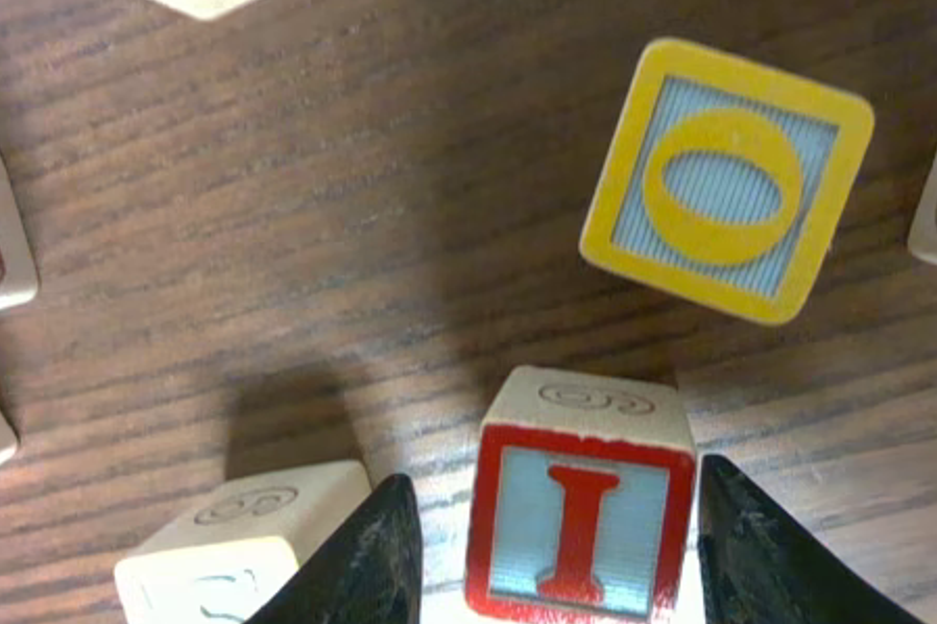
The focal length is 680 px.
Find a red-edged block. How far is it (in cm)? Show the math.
Location: (589, 462)
Opposite edges: (474, 488), (687, 517)
Size in the image = √((687 - 474)² + (517 - 488)²) = 215 px
True size ≈ 2.9 cm
Distance = focal length · true size / size in the image = 680 · 2.9 / 215 = 9.2 cm
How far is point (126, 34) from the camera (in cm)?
12.5
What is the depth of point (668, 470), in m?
0.09
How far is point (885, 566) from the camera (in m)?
0.12
